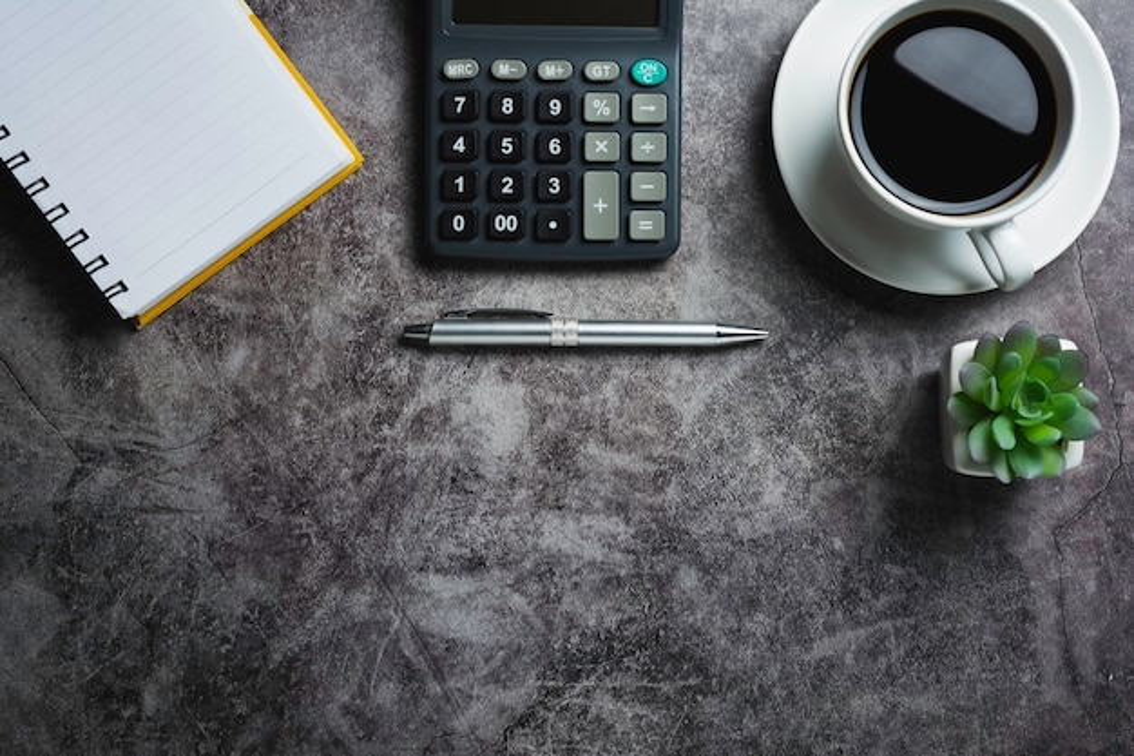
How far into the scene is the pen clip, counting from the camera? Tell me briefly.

Somewhere near 26.7 inches.

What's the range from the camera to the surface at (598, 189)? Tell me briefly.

26.2 inches from the camera.

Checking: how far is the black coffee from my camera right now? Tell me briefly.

About 25.0 inches from the camera.

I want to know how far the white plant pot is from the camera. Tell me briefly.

The camera is 25.9 inches from the white plant pot.

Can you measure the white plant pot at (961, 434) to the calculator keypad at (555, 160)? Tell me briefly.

Estimated: 7.2 inches.

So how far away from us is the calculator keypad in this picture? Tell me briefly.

Depth: 26.2 inches.

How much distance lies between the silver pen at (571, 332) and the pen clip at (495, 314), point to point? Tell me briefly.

Estimated: 1.2 inches.

